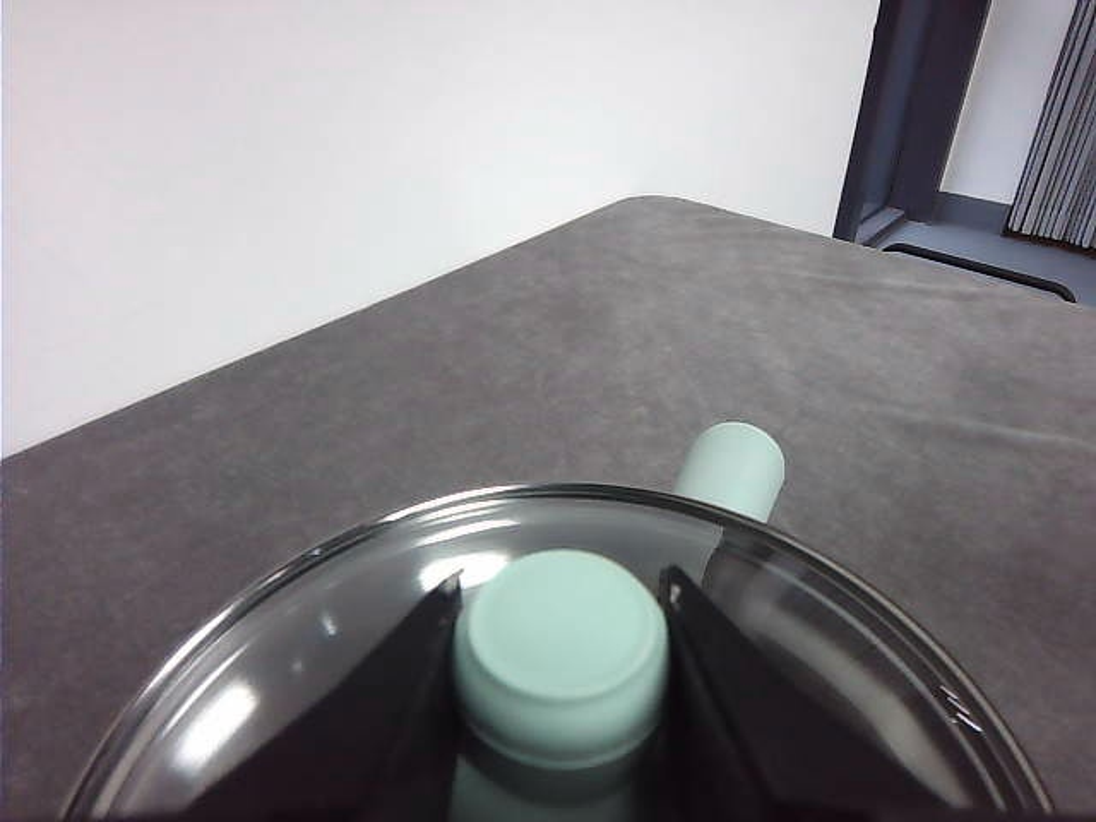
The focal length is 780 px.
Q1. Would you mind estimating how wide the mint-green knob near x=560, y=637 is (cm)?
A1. 2.8 cm

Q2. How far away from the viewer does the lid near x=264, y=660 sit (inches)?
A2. 6.1 in

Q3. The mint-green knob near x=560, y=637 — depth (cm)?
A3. 10.4 cm

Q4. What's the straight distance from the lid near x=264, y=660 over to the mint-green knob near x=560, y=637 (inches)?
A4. 3.1 in

